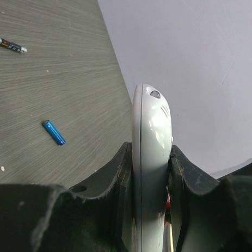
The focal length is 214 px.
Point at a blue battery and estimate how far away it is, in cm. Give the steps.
Location: (54, 132)
Endpoints: (44, 120), (63, 145)
Span in pixels = √((63 - 44)² + (145 - 120)²) = 31 px
Actual span ≈ 4.6 cm
Depth = focal length · actual span / span in pixels = 214 · 4.6 / 31 = 31.8 cm
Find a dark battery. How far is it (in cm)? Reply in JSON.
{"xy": [9, 44], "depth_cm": 26.4}
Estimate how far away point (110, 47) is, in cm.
66.1
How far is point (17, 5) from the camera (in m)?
0.308
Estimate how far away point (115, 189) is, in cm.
7.5
